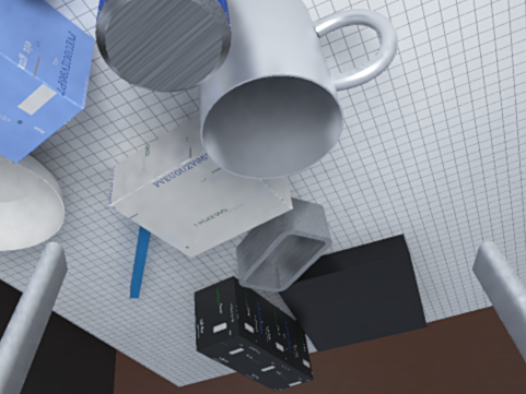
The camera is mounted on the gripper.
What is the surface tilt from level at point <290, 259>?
90 deg.
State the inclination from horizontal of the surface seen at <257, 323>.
90 deg.
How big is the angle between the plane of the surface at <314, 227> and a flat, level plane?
90 deg.
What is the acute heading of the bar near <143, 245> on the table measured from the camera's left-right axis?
75 deg.
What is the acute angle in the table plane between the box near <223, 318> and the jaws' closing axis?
56 deg.
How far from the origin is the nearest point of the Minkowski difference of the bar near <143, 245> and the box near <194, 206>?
0.6 cm.
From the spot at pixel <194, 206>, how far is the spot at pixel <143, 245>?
10.7 cm.
